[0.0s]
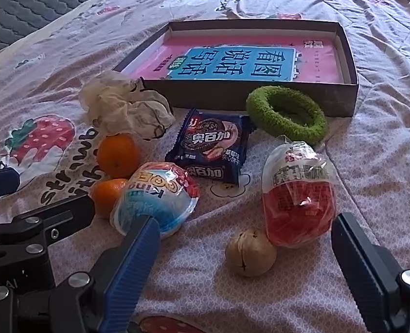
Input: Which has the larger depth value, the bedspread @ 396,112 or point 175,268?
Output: bedspread @ 396,112
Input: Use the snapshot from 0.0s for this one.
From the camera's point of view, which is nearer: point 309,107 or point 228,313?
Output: point 228,313
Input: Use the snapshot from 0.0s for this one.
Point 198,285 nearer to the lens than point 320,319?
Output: nope
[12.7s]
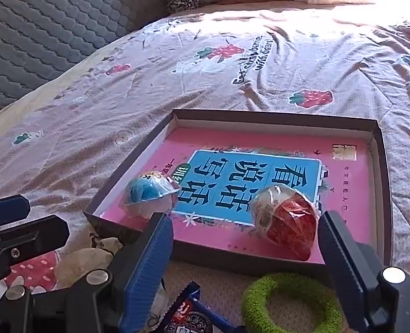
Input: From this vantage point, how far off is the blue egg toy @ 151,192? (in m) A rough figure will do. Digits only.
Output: 0.28
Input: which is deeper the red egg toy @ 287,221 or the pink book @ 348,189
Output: pink book
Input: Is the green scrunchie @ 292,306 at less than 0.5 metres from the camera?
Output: yep
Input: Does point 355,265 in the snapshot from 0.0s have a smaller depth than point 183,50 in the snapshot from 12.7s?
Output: yep
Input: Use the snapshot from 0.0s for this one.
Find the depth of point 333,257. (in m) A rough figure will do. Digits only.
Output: 0.18
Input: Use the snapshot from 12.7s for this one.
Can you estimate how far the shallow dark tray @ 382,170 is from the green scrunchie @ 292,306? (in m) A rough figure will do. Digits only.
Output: 0.18
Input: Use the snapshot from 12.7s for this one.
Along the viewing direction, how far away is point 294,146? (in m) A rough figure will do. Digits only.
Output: 0.38
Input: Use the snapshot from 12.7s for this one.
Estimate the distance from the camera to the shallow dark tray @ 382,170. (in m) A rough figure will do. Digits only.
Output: 0.28
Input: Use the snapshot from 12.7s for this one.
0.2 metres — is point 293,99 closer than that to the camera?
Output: nope
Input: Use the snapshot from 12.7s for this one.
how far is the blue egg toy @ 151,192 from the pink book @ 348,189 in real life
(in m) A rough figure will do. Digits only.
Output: 0.21
